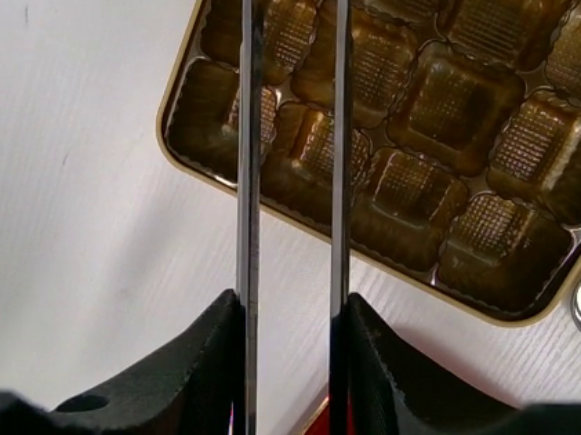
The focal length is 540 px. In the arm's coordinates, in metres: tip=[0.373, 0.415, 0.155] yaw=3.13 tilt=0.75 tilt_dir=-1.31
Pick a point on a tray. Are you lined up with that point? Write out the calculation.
Tray: pixel (534, 39)
Spot straight below the gripper: (360, 235)
Offset right in the picture ≈ 0.075 m
Offset up in the picture ≈ 0.091 m
Picture right, in the arm's axes = (cos(yaw), sin(yaw)) = (cos(3.13), sin(3.13)) = (-1.000, 0.012)
Picture up, in the arm's axes = (-sin(yaw), cos(yaw)) = (-0.012, -1.000)
Move = offset right · picture right + offset up · picture up = 0.075 · (-1.000, 0.012) + 0.091 · (-0.012, -1.000) = (-0.076, -0.090) m
Goal = tip + move = (0.373, 0.415) + (-0.076, -0.090) = (0.297, 0.325) m
Distance to move = √((-0.076)² + (-0.090)²) = 0.118 m
Lined up (within 0.02 m)? 0.118 ≥ 0.02, so no
